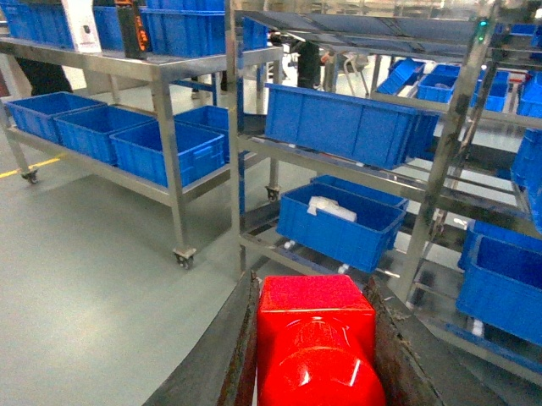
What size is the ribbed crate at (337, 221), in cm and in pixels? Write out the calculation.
Actual size ≈ 43.5 cm
Edges: (281, 198), (389, 243)
Size in pixels = √((389 - 281)² + (243 - 198)²) = 117 px
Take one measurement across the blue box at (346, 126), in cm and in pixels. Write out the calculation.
Actual size ≈ 17.1 cm
Edges: (341, 156), (352, 97)
Size in pixels = √((352 - 341)² + (156 - 97)²) = 60 px
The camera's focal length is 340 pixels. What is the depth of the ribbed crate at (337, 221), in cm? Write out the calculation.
Depth = focal length · actual size / size in pixels = 340 · 43.5 / 117 = 126.4 cm
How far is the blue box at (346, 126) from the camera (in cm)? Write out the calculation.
Depth = focal length · actual size / size in pixels = 340 · 17.1 / 60 = 96.9 cm
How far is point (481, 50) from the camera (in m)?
0.691
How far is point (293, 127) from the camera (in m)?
1.092
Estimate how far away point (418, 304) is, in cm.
138.8
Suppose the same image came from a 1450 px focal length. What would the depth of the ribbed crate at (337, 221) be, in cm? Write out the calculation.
Depth = focal length · actual size / size in pixels = 1450 · 43.5 / 117 = 539.1 cm
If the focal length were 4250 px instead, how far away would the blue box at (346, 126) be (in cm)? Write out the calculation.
Depth = focal length · actual size / size in pixels = 4250 · 17.1 / 60 = 1211.2 cm
